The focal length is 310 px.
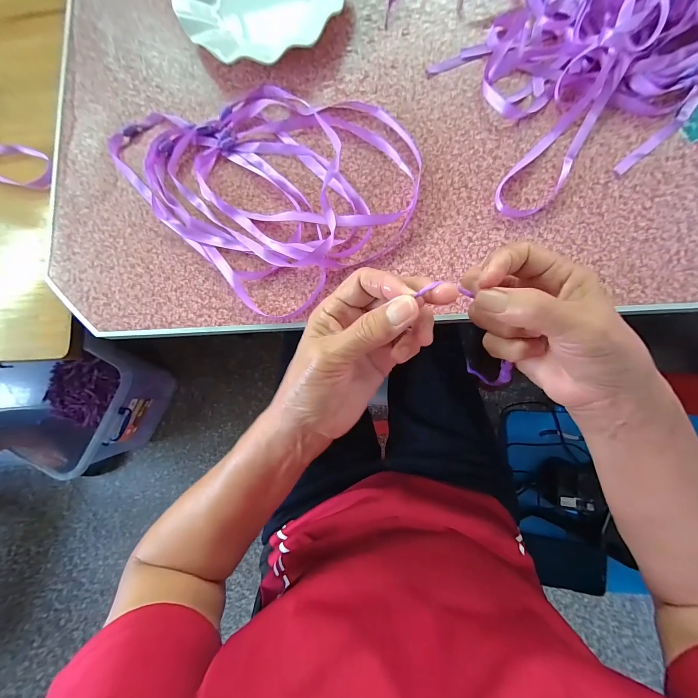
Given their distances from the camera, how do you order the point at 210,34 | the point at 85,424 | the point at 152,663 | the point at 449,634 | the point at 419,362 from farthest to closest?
the point at 85,424 → the point at 419,362 → the point at 210,34 → the point at 449,634 → the point at 152,663

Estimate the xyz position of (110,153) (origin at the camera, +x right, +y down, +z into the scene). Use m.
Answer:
(-0.263, -0.215, 0.337)

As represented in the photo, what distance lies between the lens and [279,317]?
303 millimetres

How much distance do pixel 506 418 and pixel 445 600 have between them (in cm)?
40.0

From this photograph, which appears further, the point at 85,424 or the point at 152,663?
the point at 85,424

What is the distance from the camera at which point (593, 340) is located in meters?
0.173

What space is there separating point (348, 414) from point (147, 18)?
0.506 metres

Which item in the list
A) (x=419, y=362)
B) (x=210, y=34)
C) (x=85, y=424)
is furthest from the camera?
(x=85, y=424)

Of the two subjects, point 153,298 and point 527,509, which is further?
point 527,509

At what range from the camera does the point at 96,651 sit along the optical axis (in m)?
0.206

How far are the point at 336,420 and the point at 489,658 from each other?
0.603 ft

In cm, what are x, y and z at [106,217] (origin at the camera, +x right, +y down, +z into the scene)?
(-26.2, -14.2, 33.1)

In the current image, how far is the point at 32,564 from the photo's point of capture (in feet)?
3.359

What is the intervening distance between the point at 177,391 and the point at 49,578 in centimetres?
74.1

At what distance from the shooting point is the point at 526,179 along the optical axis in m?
0.297

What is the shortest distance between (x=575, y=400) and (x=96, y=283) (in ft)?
1.486

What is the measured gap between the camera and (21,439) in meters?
0.995

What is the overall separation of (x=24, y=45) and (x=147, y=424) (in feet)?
3.067

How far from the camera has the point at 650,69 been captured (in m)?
0.280

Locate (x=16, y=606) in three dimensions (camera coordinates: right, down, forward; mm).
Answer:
(-1139, 882, 1049)

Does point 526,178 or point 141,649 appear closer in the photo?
point 141,649

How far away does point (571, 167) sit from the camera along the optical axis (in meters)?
0.292

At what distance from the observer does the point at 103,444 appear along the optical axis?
82.8 centimetres
